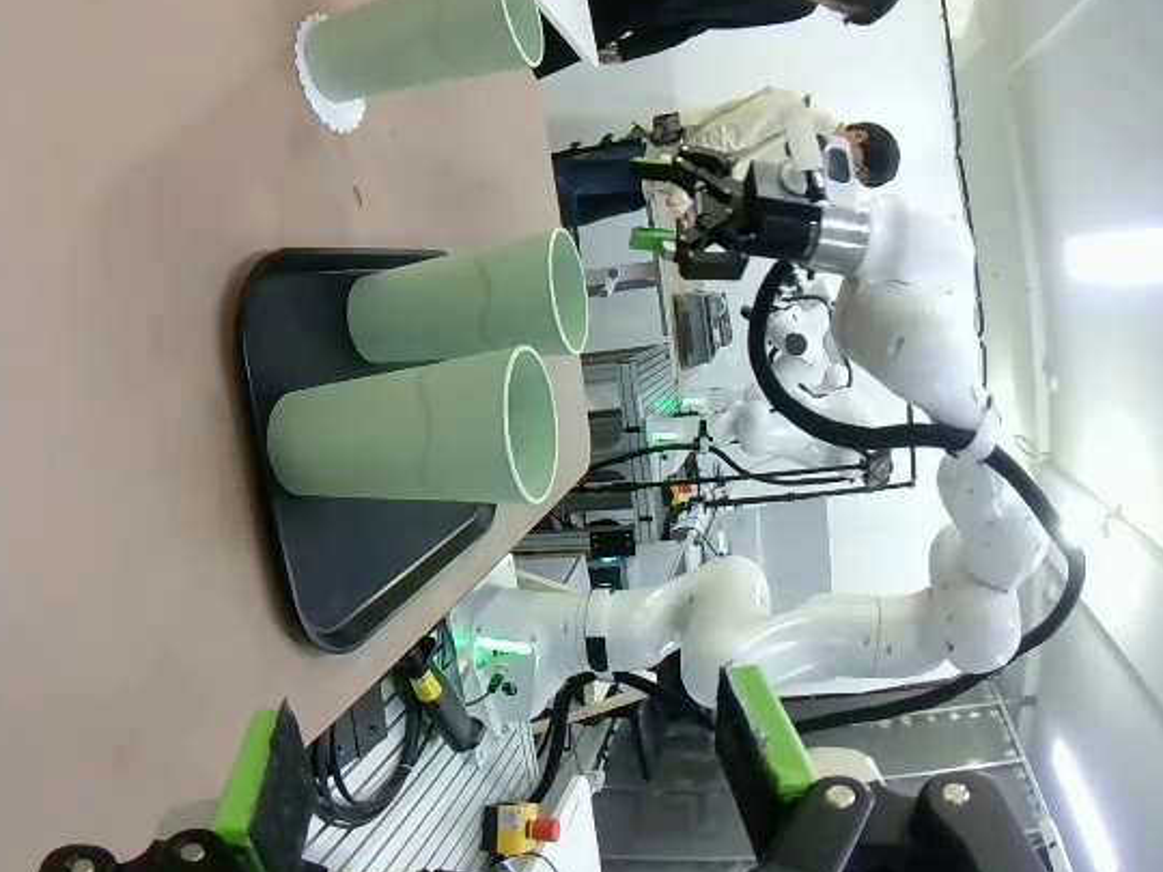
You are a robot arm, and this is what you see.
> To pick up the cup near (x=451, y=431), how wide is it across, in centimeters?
6.8 centimeters
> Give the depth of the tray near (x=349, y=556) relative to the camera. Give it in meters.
0.542 meters
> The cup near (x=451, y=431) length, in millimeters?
166 millimeters
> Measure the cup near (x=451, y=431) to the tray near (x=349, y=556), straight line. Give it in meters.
0.199 meters
